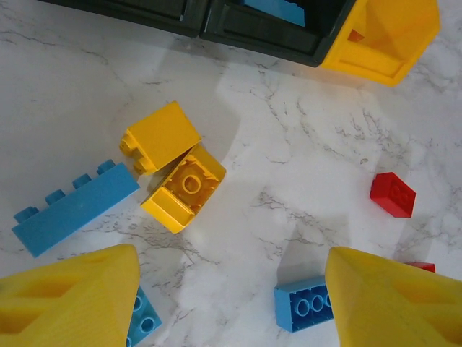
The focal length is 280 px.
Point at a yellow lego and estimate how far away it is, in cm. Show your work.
Location: (164, 135)
Endpoints: (132, 156), (188, 119)
Size in pixels = sqrt((188 - 132)**2 + (156 - 119)**2) = 67 px
Physical size ~ 4.5 cm
Distance from the camera = focal length * physical size / size in pixels = 280 * 4.5 / 67 = 18.8 cm
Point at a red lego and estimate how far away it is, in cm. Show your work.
Location: (392, 194)
Endpoints: (374, 179), (412, 209)
Size in pixels = sqrt((412 - 374)**2 + (209 - 179)**2) = 48 px
Physical size ~ 5.3 cm
Distance from the camera = focal length * physical size / size in pixels = 280 * 5.3 / 48 = 30.9 cm
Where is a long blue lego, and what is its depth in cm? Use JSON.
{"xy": [145, 322], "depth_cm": 17.3}
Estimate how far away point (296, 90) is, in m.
0.284
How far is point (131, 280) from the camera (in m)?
0.089
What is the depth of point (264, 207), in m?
0.248
